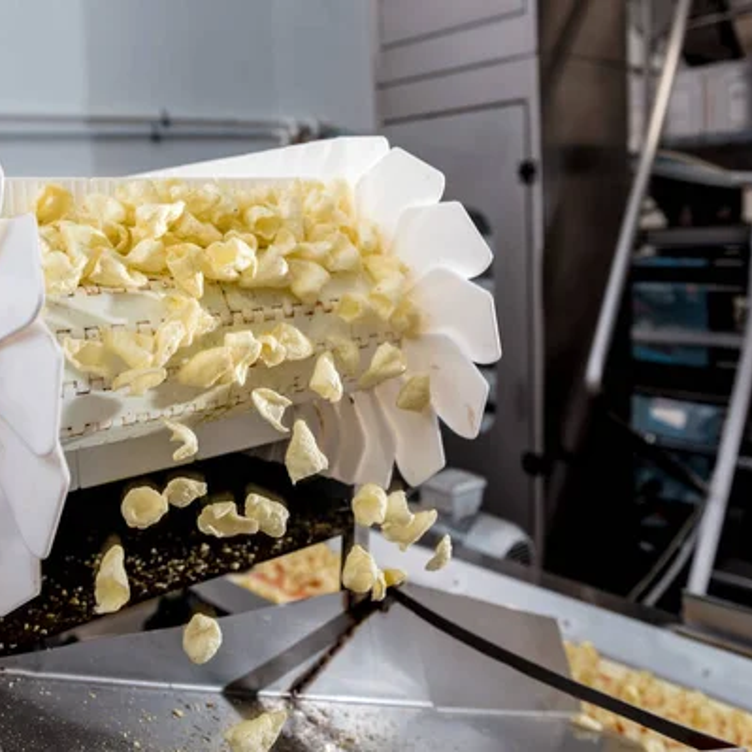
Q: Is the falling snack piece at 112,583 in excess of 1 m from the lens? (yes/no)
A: No.
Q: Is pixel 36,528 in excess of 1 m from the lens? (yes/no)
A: No.
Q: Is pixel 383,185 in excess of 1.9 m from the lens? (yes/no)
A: No.
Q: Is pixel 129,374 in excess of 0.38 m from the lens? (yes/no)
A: Yes.
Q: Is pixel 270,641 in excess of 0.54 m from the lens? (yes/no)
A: Yes.
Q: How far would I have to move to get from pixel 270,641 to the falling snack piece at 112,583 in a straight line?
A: 18.0 cm.
